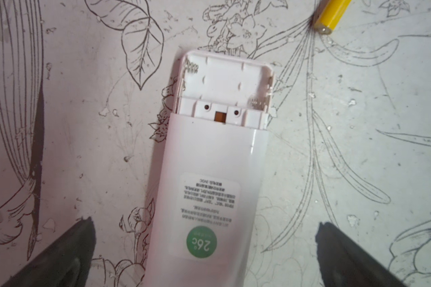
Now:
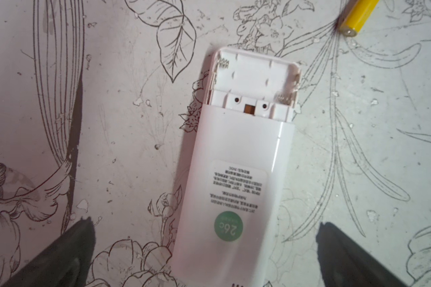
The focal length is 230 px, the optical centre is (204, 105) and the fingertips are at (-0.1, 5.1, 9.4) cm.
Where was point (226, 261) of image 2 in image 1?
[200, 278]
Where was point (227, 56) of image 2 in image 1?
[196, 60]
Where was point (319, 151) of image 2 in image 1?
[296, 156]
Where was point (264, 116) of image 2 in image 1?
[235, 124]
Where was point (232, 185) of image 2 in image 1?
[204, 198]
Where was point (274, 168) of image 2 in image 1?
[248, 178]
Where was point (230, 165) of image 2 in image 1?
[201, 177]
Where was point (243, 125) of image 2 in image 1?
[213, 134]
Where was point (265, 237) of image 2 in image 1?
[239, 252]
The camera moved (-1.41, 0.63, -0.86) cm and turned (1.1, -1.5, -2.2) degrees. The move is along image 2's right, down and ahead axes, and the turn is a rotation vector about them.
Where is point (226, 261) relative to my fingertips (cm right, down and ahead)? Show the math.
In image 1: (200, 278)
Lens distortion: small
Corrected for the turn = (200, 278) rotated by (-1.1, 1.5, 2.2) degrees = (199, 285)
Parallax in x = 199 - 226 = -27 px
Pixels from centre = 199 - 204 = -5 px
Depth = (focal length × move right - pixels from centre × move ahead) / parallax = (230 × (-1.41) - (-5) × (-0.86)) / (-27) = (-324.3 - 4.3) / (-27) = -328.6 / (-27) = 12.2 cm
Right of the camera ≈ 1.2 cm
Down from the camera ≈ 7.8 cm
Offset = (right, down, depth) - fingertips = (1.2, 7.8, 12.2) - (-0.1, 5.1, 9.4) = (1.3, 2.7, 2.8) cm
Between the fingers? no
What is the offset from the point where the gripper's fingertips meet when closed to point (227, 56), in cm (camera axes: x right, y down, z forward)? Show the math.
In image 1: (196, 60)
Lens distortion: small
Corrected for the turn = (196, 60) rotated by (-1.1, 1.5, 2.2) degrees = (204, 64)
Parallax in x = 204 - 227 = -23 px
Pixels from centre = 204 - 204 = 0 px
Depth = (focal length × move right - pixels from centre × move ahead) / parallax = (230 × (-1.41) - 0 × (-0.86)) / (-23) = (-324.3 - 0) / (-23) = -324.3 / (-23) = 14.1 cm
Right of the camera ≈ 1.4 cm
Down from the camera ≈ -2.8 cm
Offset = (right, down, depth) - fingertips = (1.4, -2.8, 14.1) - (-0.1, 5.1, 9.4) = (1.5, -7.9, 4.7) cm
Between the fingers? no
